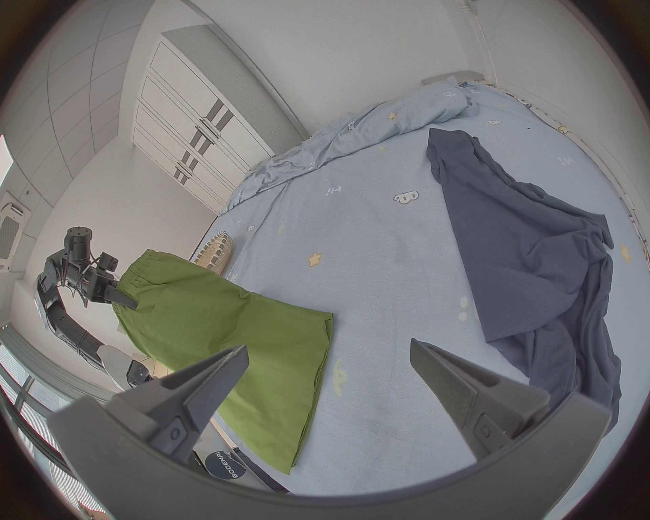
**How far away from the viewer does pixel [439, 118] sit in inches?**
15.8 inches

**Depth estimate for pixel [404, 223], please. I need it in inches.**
11.9 inches

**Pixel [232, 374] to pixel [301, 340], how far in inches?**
8.2 inches

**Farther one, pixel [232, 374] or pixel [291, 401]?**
pixel [291, 401]

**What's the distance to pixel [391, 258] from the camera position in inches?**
11.1 inches

